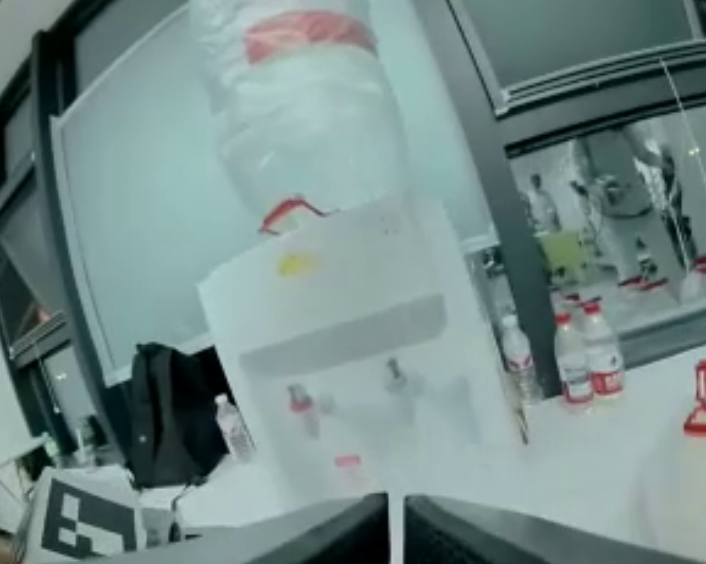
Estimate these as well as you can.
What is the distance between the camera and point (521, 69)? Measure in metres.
0.931 m

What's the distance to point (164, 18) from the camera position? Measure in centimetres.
131.1 cm

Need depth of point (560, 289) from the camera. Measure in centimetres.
131.2 cm

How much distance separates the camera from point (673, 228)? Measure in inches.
44.6 in

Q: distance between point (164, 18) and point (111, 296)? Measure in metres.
1.206 m

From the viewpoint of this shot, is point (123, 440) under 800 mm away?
No

